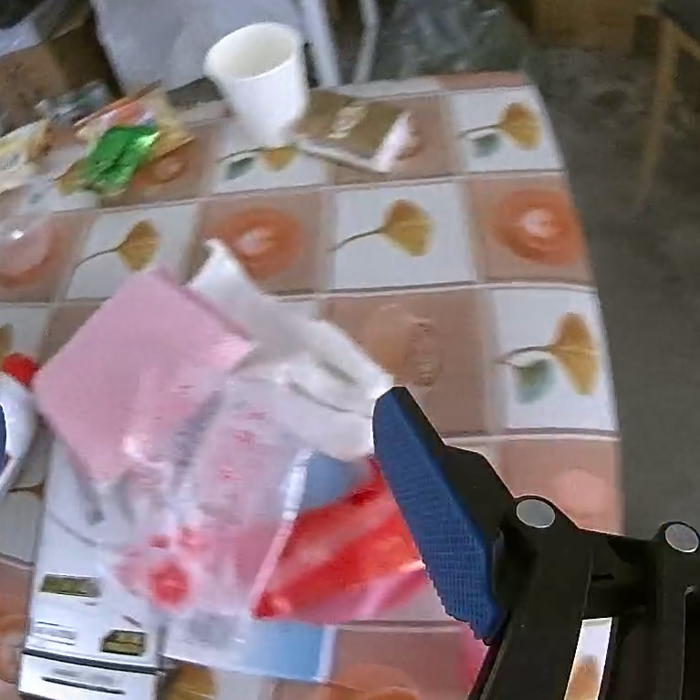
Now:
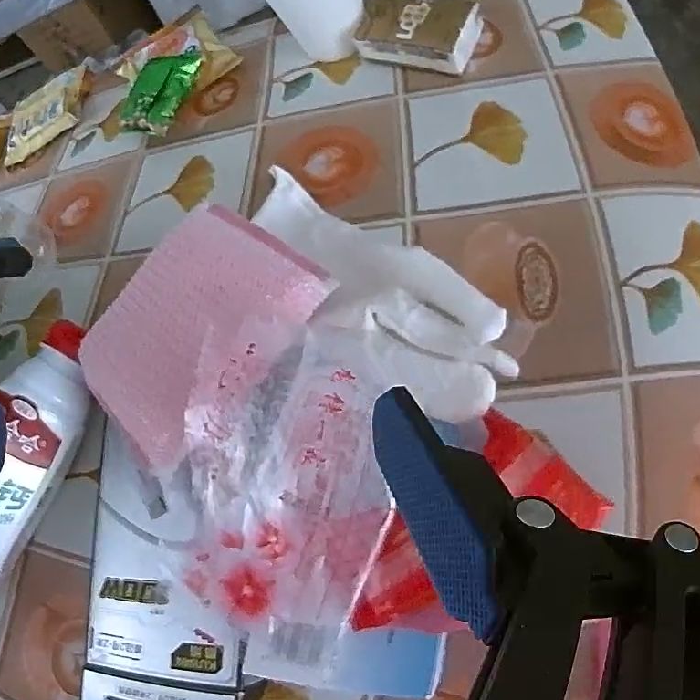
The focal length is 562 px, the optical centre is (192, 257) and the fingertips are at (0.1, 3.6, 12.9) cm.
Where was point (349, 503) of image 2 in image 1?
[254, 515]
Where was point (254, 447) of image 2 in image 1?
[180, 468]
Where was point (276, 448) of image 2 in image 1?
[198, 469]
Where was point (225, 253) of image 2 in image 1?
[166, 309]
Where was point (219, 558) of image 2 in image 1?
[148, 556]
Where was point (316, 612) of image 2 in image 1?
[225, 603]
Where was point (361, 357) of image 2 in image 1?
[271, 402]
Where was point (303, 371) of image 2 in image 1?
[223, 411]
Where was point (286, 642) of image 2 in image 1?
[200, 628]
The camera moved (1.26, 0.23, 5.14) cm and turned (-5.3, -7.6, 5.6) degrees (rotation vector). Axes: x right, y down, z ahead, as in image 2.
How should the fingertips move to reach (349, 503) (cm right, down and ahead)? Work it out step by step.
Same point in image 1: (254, 515)
Lens distortion: significant, but it mostly cancels in the depth
With the camera's turn undone = (254, 515) rotated by (5.3, 7.6, -5.6) degrees = (350, 450)
Parallax in y = 450 − 503 = -53 px
Pixels from centre = 450 − 257 = 193 px
Depth = (focal length × move down − pixels from centre × move ahead) / parallax = (562 × 0.23 − 193 × 5.14) / (-53) = (129.26 − 992.02) / (-53) = -862.76 / (-53) = 16.3 cm
Right of the camera ≈ 5.0 cm
Down from the camera ≈ 7.9 cm
Offset = (right, down, depth) − fingertips = (5.0, 7.9, 16.3) − (0.1, 3.6, 12.9) = (4.9, 4.3, 3.4) cm
Would the fingertips close on that exact spot? no
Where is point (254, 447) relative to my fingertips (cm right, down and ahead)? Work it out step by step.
Same point in image 1: (180, 468)
Lens distortion: too large to triangulate
Depth ≈ 18.6 cm
Right of the camera ≈ 2.1 cm
Down from the camera ≈ 6.6 cm
Offset = (right, down, depth) − fingertips = (2.1, 6.6, 18.6) − (0.1, 3.6, 12.9) = (2.0, 3.0, 5.7) cm
Would the fingertips close on that exact spot? no
